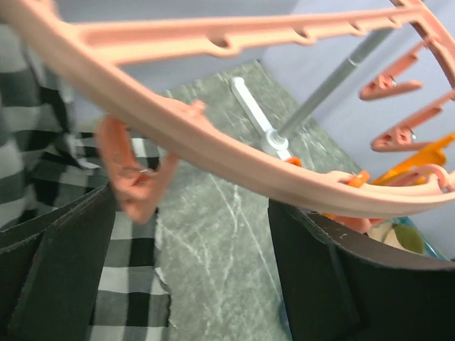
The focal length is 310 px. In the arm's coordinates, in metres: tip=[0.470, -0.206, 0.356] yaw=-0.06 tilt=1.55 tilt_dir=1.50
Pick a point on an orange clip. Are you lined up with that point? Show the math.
Orange clip: at (382, 87)
Going straight down, the gripper lands at: (112, 314)
Error right in the image: about 0.175 m
Error up in the image: about 0.145 m
Image right, in the arm's axes = (cos(yaw), sin(yaw)) = (cos(-0.06), sin(-0.06)) = (0.998, -0.060)
Image up, in the arm's axes = (-sin(yaw), cos(yaw)) = (0.060, 0.998)
Move = error right * image right + error up * image up = 0.175 * (0.998, -0.060) + 0.145 * (0.060, 0.998) = (0.183, 0.134) m
Target = tip + move = (0.470, -0.206) + (0.183, 0.134) = (0.653, -0.072) m
Distance to move = sqrt(0.183^2 + 0.134^2) = 0.227 m
Lined up (within 0.02 m)? 0.227 >= 0.02, so no
